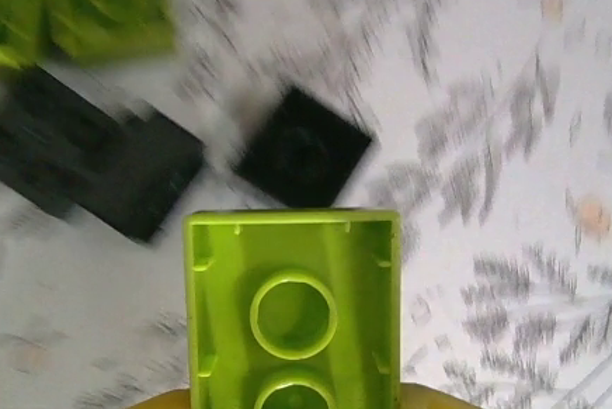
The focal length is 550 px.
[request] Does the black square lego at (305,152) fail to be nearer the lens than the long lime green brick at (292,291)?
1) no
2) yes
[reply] 2
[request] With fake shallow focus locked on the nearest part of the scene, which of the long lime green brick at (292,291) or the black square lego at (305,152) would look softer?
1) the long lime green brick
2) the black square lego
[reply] 2
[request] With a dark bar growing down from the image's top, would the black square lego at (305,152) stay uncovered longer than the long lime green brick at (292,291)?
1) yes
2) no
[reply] 2
